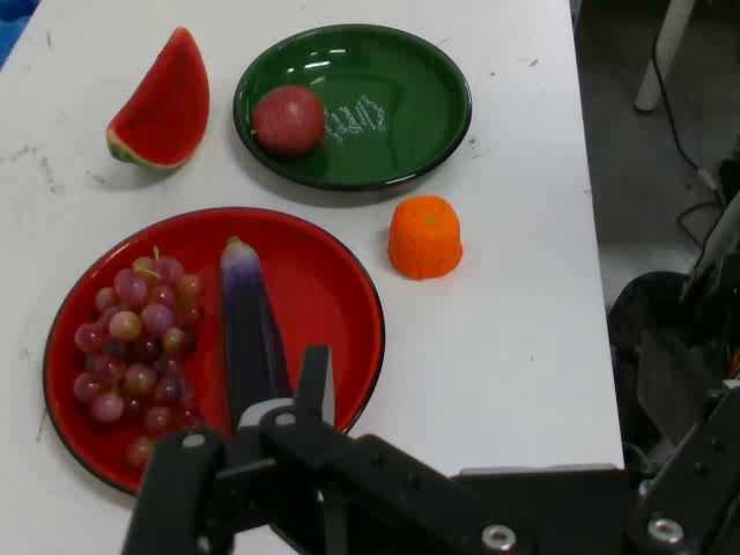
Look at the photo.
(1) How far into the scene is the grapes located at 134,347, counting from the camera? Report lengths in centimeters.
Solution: 47.5
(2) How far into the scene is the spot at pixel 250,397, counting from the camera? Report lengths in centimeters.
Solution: 46.4
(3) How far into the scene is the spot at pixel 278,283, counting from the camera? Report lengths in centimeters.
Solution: 57.2
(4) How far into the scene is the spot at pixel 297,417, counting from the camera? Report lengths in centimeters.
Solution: 13.6
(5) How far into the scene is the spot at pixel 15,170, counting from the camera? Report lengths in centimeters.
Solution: 65.5
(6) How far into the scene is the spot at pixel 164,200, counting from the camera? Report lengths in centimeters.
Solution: 63.1
